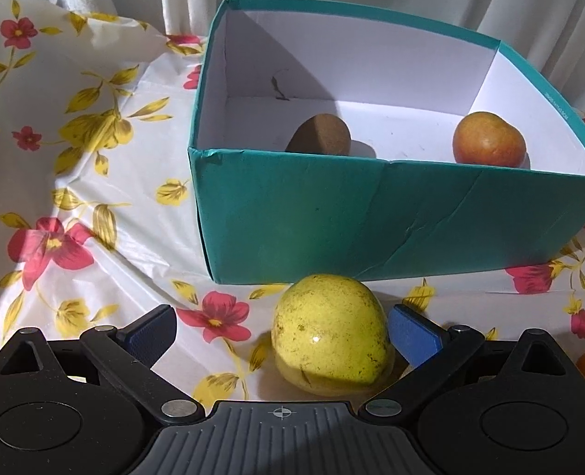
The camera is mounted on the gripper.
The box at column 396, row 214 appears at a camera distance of 0.16 m.
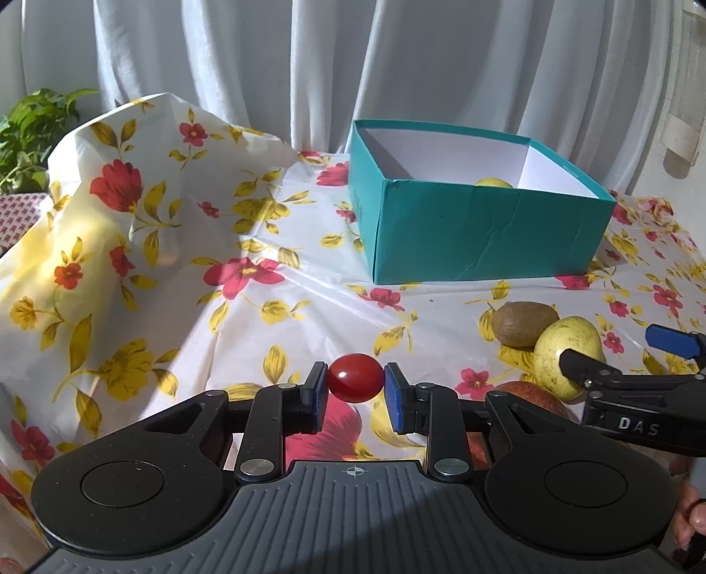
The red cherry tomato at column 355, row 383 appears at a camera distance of 0.13 m.
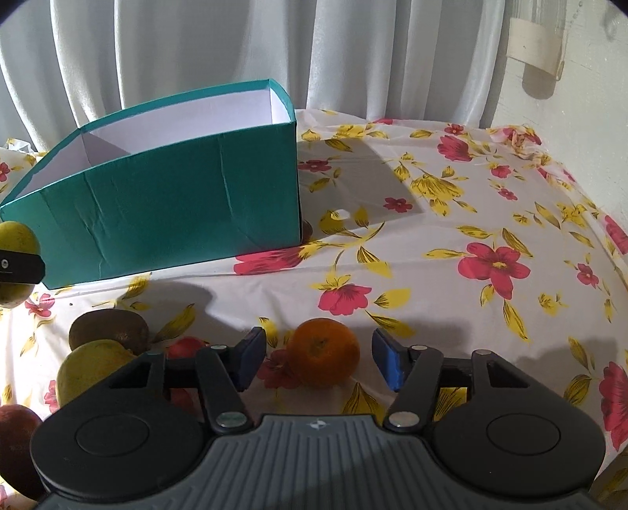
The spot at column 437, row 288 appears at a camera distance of 0.22 m.
